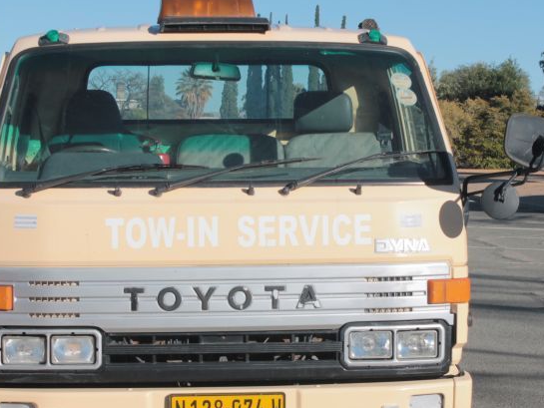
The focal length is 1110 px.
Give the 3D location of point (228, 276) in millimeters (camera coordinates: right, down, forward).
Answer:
(-180, 299, 4533)

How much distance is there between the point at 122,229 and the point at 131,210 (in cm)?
9

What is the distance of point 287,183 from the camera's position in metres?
4.74

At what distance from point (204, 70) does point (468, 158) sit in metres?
44.9

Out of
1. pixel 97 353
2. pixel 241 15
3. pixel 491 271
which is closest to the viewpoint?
pixel 97 353

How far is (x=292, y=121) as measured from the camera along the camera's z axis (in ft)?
18.0

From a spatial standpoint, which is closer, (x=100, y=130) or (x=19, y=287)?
(x=19, y=287)

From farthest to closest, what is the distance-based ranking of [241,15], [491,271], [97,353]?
[491,271]
[241,15]
[97,353]

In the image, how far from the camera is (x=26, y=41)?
17.6ft

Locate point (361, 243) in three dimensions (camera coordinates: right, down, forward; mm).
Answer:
(373, 166, 4577)

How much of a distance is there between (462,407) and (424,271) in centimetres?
59

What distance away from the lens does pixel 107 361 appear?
450 centimetres

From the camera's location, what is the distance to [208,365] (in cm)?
452

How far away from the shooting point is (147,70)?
5.57 metres

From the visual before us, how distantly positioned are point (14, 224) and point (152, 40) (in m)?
1.28

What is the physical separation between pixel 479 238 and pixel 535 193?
14.9 metres

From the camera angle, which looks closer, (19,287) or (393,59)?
(19,287)

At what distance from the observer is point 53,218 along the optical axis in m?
4.52

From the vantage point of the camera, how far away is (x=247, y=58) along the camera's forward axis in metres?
5.39

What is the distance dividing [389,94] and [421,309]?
1365 millimetres

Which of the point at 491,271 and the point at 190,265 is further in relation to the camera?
the point at 491,271

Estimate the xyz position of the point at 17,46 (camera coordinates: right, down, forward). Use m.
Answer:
(-1.22, -0.75, 5.34)

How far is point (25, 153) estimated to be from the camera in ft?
16.7
